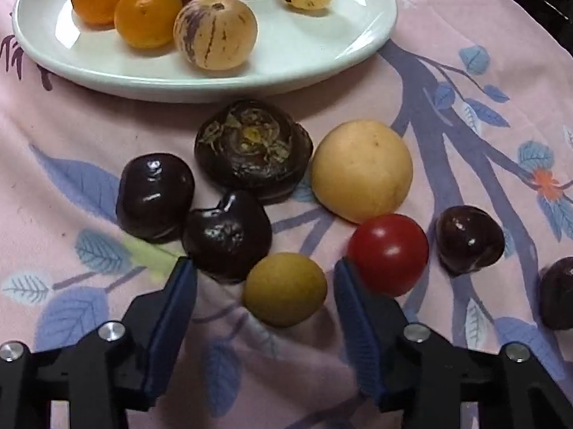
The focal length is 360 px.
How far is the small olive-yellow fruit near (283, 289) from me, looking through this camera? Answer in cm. 10.7 centimeters
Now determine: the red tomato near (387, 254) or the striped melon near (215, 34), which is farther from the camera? the striped melon
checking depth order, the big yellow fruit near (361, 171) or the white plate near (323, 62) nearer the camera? the big yellow fruit
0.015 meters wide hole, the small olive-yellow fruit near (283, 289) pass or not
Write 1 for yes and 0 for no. 0
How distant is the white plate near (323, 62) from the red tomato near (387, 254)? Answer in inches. 3.4 inches
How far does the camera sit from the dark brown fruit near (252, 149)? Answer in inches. 5.3 inches
